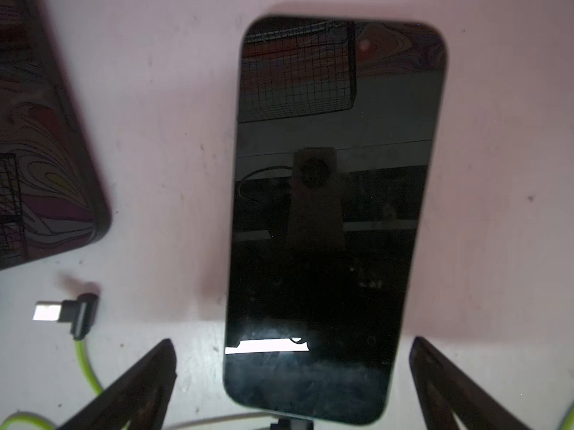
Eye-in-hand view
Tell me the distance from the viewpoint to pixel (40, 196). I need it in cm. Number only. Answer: 10.6
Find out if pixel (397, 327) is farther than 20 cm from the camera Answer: No.
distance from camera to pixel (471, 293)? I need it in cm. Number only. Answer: 10.0
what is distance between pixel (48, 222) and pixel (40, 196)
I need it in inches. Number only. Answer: 0.4
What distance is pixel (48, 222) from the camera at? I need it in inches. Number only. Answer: 4.2
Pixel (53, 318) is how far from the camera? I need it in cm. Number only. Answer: 11.2
